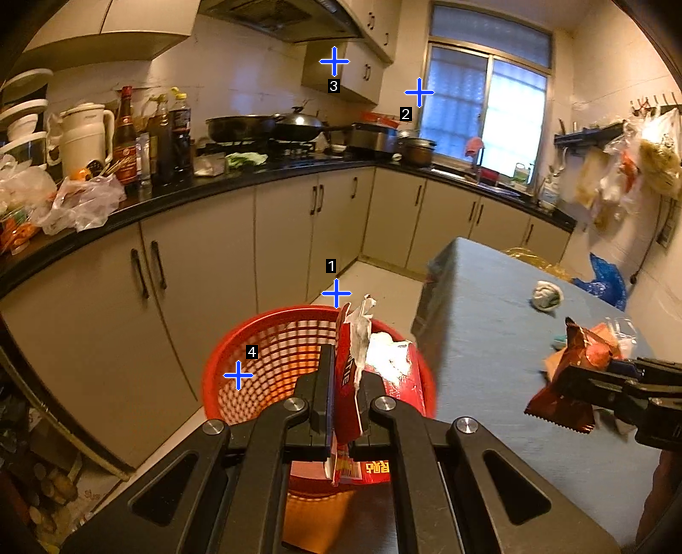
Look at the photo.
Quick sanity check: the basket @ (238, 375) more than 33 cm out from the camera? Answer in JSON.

{"answer": false}

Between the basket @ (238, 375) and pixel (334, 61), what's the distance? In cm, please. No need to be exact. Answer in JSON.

{"answer_cm": 177}

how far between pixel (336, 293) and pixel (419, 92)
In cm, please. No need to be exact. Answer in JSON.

{"answer_cm": 180}

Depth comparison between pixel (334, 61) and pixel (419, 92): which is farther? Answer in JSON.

{"answer": "pixel (419, 92)"}

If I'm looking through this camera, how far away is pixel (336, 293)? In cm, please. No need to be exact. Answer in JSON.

{"answer_cm": 162}

